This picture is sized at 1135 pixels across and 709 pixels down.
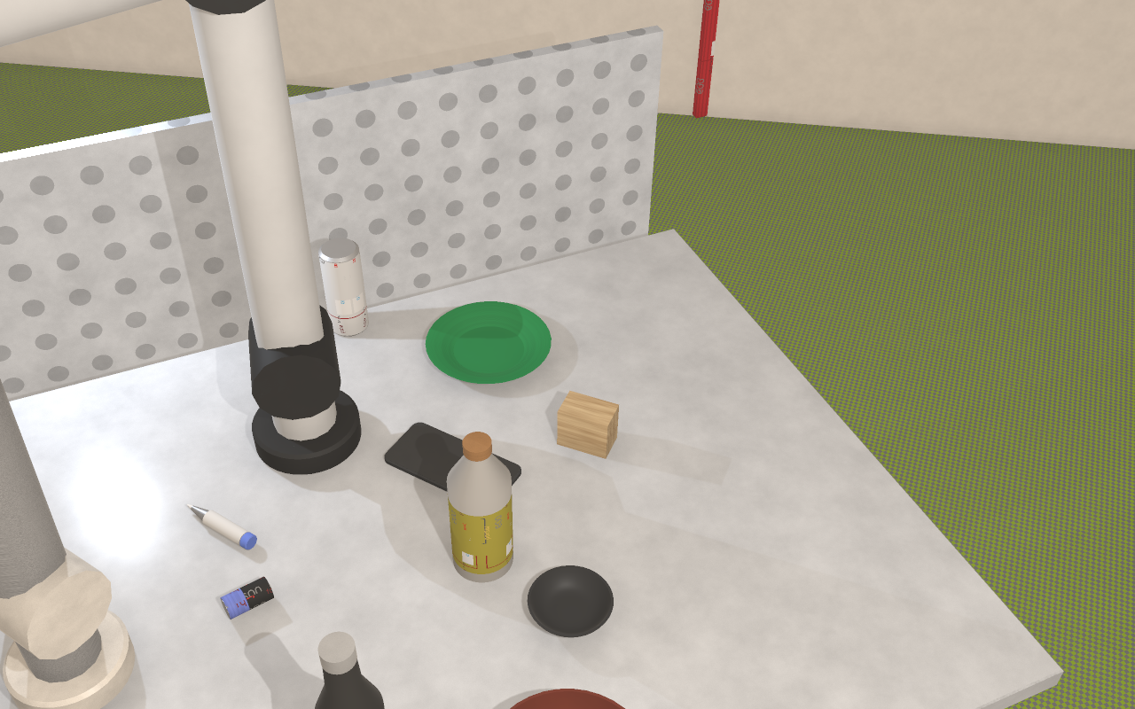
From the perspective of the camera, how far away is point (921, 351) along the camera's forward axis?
2959mm

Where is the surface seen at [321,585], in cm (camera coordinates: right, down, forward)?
(-27.1, 25.5, 127.3)

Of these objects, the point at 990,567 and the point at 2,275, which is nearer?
the point at 2,275

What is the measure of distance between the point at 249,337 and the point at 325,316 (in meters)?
0.091

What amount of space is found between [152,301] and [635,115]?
2.459 feet

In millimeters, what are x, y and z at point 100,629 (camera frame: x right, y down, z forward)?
(-479, 282, 1185)

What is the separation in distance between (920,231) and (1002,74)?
66.0 centimetres

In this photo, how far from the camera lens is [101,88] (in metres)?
3.900

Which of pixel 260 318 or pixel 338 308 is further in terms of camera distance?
pixel 338 308

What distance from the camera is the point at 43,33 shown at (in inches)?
40.04

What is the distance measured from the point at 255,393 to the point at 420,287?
0.513m

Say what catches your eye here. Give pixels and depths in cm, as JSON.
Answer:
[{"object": "battery", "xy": [246, 597], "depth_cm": 123.1}, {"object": "can", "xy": [344, 286], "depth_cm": 152.3}]

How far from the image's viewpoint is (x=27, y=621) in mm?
1037

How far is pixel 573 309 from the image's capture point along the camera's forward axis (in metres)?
1.636

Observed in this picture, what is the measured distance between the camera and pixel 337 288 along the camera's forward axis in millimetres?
1524

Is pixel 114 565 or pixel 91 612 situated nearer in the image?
pixel 91 612

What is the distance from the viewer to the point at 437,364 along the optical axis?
4.981 ft

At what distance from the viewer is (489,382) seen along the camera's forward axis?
149.4 cm
